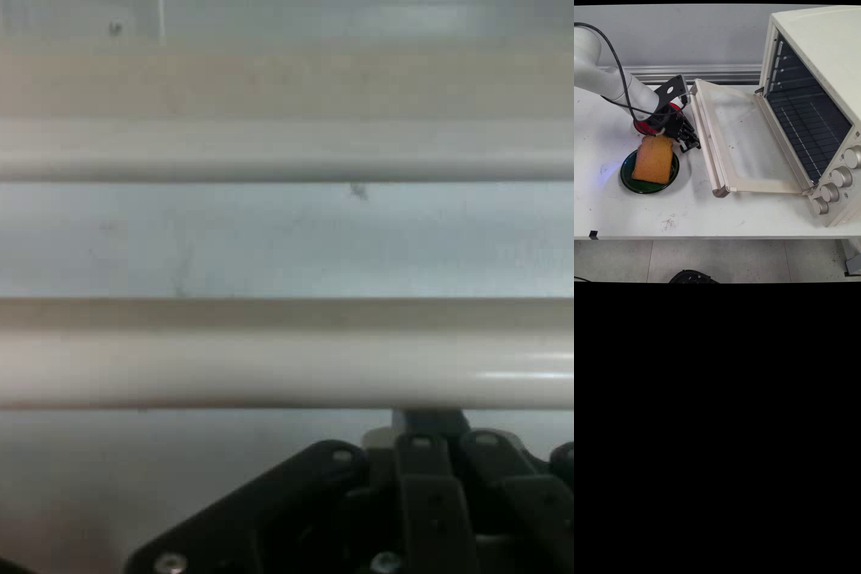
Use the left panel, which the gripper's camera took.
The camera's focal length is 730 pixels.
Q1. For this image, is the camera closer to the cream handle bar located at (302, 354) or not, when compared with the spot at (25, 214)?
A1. Yes

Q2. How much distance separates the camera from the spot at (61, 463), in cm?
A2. 24.8 centimetres

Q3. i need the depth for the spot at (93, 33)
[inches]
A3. 12.0 inches

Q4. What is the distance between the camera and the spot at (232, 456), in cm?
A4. 24.8 centimetres

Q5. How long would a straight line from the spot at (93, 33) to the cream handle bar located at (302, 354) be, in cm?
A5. 22.8 centimetres

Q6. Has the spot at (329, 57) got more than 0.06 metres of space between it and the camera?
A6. Yes

